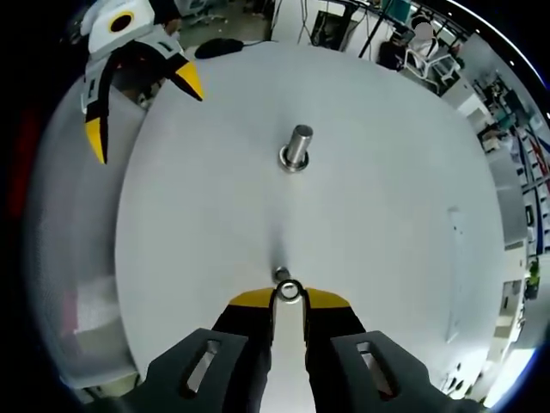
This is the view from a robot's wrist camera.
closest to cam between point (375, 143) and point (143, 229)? point (143, 229)
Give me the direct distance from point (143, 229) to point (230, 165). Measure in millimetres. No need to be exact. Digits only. 142
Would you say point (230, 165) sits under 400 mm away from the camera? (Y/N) Y
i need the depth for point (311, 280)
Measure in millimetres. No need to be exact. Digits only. 195
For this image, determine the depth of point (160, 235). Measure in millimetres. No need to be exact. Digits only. 186
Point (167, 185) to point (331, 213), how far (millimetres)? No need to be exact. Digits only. 213
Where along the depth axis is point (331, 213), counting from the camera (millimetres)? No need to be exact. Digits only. 218
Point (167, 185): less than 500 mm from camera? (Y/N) Y
